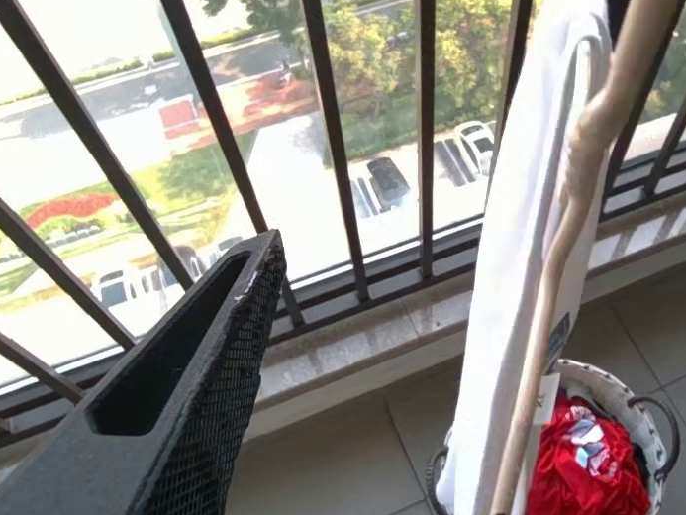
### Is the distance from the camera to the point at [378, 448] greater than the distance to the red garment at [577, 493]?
Yes

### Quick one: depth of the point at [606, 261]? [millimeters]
Approx. 1151 mm

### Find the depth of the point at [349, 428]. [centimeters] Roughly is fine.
Approx. 125 cm

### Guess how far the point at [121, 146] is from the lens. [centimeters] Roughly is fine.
Approx. 70 cm

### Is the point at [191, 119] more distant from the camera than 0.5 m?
Yes

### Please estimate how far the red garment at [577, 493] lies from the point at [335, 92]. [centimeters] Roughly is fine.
Approx. 68 cm

